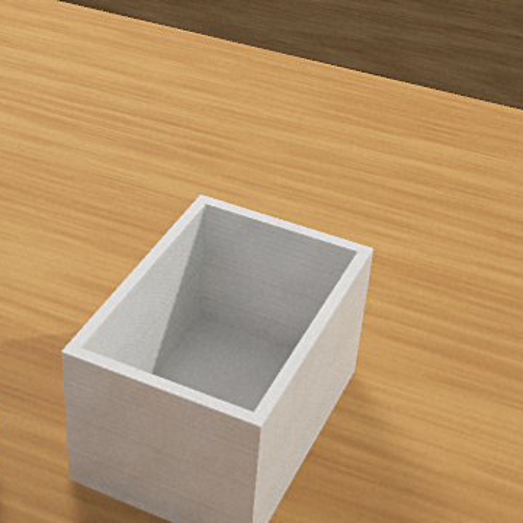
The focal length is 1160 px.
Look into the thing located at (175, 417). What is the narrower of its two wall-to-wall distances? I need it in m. 0.048
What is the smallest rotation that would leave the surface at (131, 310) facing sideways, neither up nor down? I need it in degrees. 0
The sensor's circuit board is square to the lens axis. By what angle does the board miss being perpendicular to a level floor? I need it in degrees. 38
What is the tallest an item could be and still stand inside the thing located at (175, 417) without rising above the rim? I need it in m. 0.045
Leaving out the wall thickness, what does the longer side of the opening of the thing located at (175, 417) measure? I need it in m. 0.072
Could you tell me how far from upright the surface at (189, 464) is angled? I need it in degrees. 0
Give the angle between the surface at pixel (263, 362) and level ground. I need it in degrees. 0
